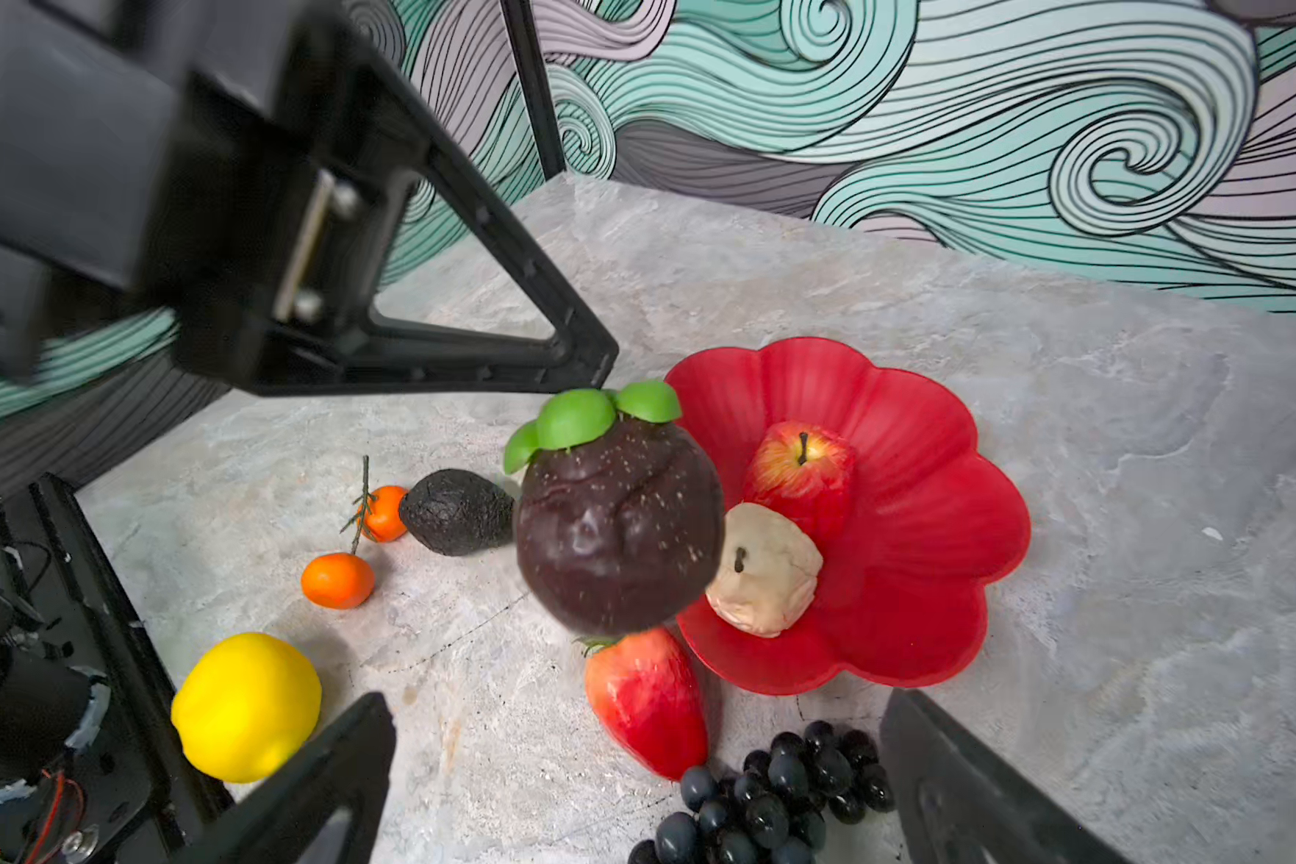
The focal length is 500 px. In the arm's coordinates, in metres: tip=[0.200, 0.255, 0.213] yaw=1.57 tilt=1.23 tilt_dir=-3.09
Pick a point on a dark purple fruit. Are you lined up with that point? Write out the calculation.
Dark purple fruit: at (617, 526)
Spot straight below the gripper: (681, 835)
Gap right in the picture ≈ -0.002 m
Gap up in the picture ≈ 0.035 m
Picture right, in the arm's axes = (cos(yaw), sin(yaw)) = (cos(1.57), sin(1.57)) = (0.001, 1.000)
Picture up, in the arm's axes = (-sin(yaw), cos(yaw)) = (-1.000, 0.001)
Move = gap right · picture right + gap up · picture up = -0.002 · (0.001, 1.000) + 0.035 · (-1.000, 0.001) = (-0.035, -0.002) m
Goal = tip + move = (0.200, 0.255) + (-0.035, -0.002) = (0.165, 0.253) m
Length of the move = √((-0.035)² + (-0.002)²) = 0.035 m
Lined up (within 0.02 m)? 0.035 ≥ 0.02, so no
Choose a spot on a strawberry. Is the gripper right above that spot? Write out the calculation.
Strawberry: at (648, 699)
Spot straight below the gripper: (681, 835)
Gap right in the picture ≈ -0.013 m
Gap up in the picture ≈ 0.053 m
Picture right, in the arm's axes = (cos(yaw), sin(yaw)) = (cos(1.57), sin(1.57)) = (0.001, 1.000)
Picture up, in the arm's axes = (-sin(yaw), cos(yaw)) = (-1.000, 0.001)
Move = gap right · picture right + gap up · picture up = -0.013 · (0.001, 1.000) + 0.053 · (-1.000, 0.001) = (-0.053, -0.013) m
Goal = tip + move = (0.200, 0.255) + (-0.053, -0.013) = (0.147, 0.242) m
Length of the move = √((-0.053)² + (-0.013)²) = 0.055 m
Lined up (within 0.02 m)? 0.055 ≥ 0.02, so no
